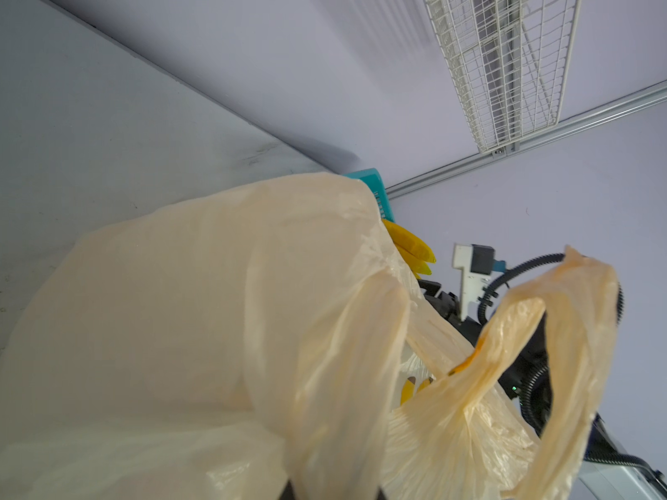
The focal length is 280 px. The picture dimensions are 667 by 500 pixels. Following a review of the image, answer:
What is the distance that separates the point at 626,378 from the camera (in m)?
0.594

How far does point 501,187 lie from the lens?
744 millimetres

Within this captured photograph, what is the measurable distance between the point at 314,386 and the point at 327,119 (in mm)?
524

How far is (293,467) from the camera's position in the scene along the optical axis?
7.2 cm

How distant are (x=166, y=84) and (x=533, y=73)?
58.3cm

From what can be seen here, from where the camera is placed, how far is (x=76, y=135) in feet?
0.880

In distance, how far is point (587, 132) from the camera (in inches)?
25.71

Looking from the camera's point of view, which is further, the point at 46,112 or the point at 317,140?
the point at 317,140

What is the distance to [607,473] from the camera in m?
0.309

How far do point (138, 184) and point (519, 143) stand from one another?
2.702 ft

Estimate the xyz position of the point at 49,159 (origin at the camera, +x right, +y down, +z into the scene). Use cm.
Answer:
(-25.1, -7.5, 24.8)

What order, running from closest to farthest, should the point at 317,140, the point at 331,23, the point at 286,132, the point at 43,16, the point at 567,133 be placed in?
the point at 43,16 → the point at 331,23 → the point at 286,132 → the point at 317,140 → the point at 567,133

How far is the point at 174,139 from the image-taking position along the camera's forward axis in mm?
351

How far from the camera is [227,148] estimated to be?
0.420 metres

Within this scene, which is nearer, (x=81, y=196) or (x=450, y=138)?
(x=81, y=196)

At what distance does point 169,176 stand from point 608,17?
0.645 m

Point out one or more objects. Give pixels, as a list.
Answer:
- plastic bag (201, 323)

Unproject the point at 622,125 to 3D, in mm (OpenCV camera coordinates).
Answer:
(648, -262, 621)
